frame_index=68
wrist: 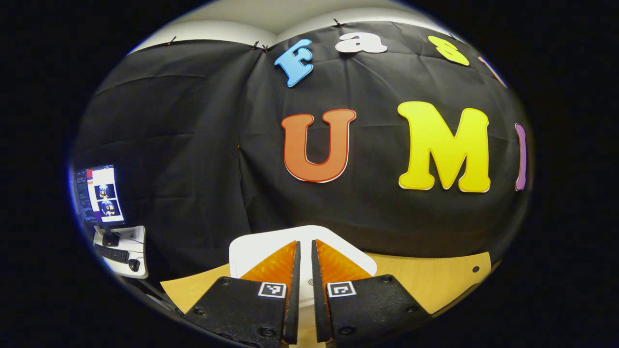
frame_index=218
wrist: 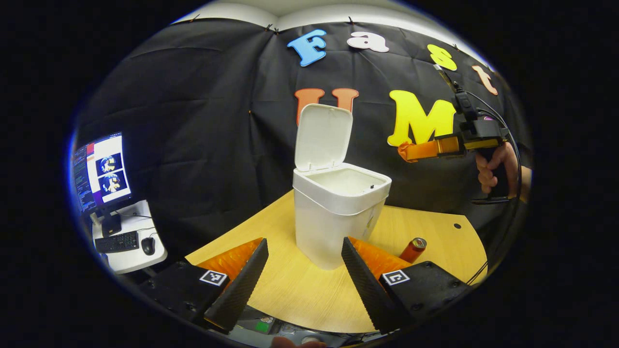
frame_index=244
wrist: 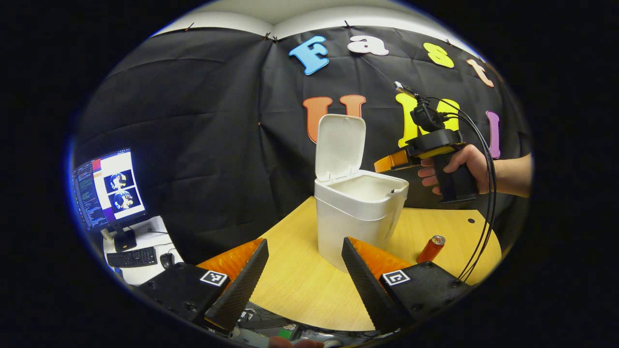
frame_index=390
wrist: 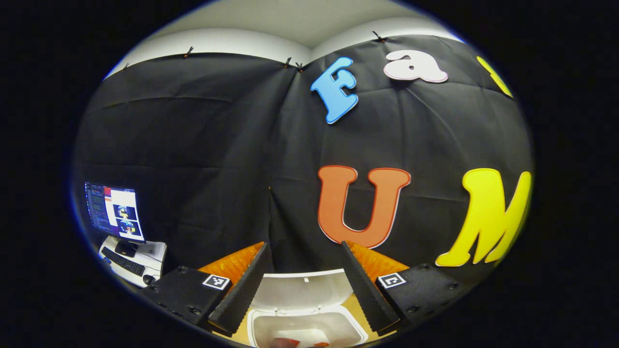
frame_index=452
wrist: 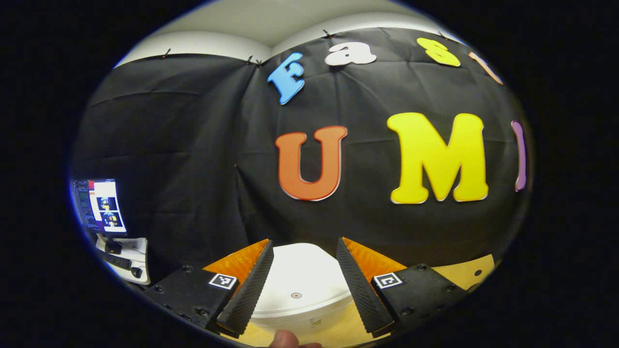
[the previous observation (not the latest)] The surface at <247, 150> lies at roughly 64.5 cm from the camera.
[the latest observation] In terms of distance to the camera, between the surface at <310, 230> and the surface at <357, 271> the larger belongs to the surface at <310, 230>.
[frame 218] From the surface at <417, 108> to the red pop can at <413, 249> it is 61.9 cm.
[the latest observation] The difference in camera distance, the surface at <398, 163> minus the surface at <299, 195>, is -18.2 cm.
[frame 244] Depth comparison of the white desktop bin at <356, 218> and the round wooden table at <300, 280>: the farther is the round wooden table.
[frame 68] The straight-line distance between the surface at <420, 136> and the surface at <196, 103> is 92.9 cm.
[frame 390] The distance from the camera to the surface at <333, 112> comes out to 54.3 cm.
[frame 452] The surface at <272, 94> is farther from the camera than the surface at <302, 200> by 11.3 cm.
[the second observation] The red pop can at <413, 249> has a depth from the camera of 30.3 cm.
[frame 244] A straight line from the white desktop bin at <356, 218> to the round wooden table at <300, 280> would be 25.9 cm long.
